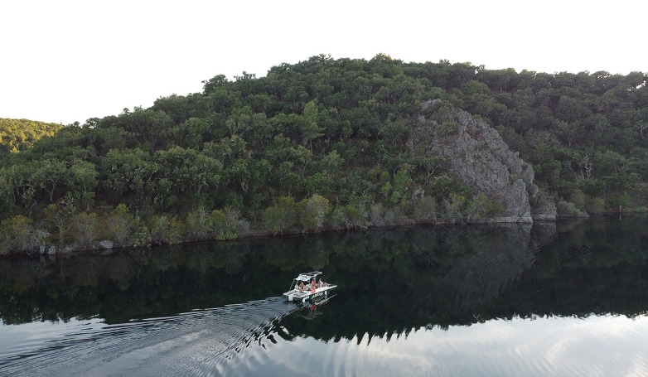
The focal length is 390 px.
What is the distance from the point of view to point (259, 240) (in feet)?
215

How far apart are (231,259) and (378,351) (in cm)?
3244

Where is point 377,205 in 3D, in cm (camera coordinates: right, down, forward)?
(1092, 339, 7925)

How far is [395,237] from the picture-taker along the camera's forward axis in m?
68.8

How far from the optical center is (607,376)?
21375 mm

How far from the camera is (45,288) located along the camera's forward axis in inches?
1560

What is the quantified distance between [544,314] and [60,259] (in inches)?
2261

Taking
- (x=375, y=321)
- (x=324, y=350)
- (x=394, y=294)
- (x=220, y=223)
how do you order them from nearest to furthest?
(x=324, y=350) → (x=375, y=321) → (x=394, y=294) → (x=220, y=223)

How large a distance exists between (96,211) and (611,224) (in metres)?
95.9

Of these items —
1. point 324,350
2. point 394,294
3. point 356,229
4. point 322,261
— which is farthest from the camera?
point 356,229

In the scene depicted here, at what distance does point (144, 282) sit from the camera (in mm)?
40719

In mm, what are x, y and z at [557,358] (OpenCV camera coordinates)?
(14182, 10328, 23578)

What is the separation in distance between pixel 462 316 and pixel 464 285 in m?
9.27

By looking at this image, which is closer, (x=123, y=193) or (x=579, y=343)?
(x=579, y=343)

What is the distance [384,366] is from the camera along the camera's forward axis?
72.4ft

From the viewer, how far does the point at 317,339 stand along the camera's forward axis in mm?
25812

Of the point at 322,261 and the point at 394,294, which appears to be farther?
the point at 322,261

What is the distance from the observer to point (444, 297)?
35.5m

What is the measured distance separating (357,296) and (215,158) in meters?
50.1

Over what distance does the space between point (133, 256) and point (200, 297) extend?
25.0 meters

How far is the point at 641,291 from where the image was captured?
36906 millimetres

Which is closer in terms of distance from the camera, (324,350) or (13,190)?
(324,350)

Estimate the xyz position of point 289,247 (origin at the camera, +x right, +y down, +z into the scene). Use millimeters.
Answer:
(-5326, 9112, 60062)
